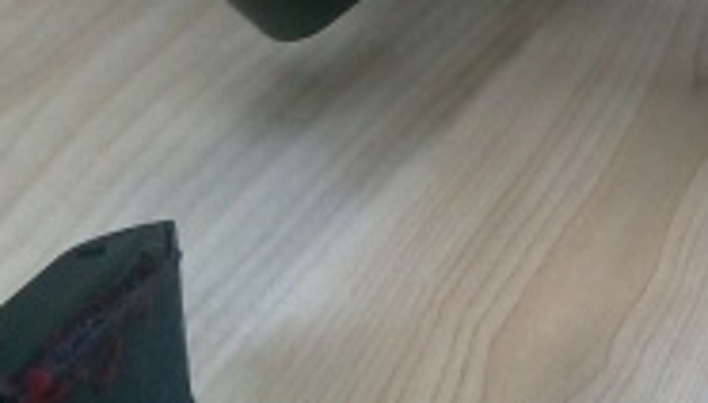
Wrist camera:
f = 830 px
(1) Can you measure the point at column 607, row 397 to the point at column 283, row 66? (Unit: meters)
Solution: 0.114m
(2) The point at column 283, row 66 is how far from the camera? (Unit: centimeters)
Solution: 21.5cm
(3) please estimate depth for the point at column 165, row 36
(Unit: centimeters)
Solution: 21.9cm
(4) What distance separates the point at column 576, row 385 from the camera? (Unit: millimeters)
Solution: 164mm
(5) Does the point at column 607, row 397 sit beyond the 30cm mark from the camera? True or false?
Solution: false
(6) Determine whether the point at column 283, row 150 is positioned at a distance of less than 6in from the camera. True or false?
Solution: false
